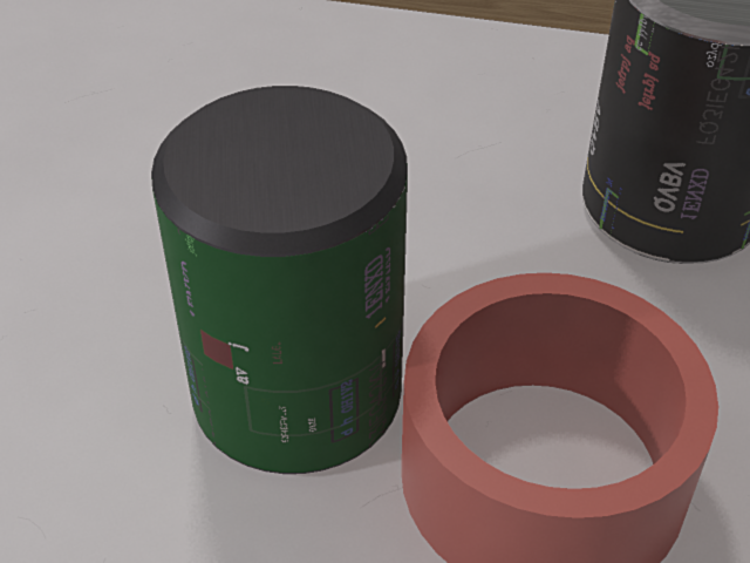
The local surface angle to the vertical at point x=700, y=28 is 45°.
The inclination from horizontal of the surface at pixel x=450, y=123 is 0°.
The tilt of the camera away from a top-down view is 44°.
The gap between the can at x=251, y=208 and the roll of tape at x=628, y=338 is 0.2 inches.
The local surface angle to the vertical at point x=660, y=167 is 0°.
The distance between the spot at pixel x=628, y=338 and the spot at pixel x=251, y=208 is 5.4 inches.
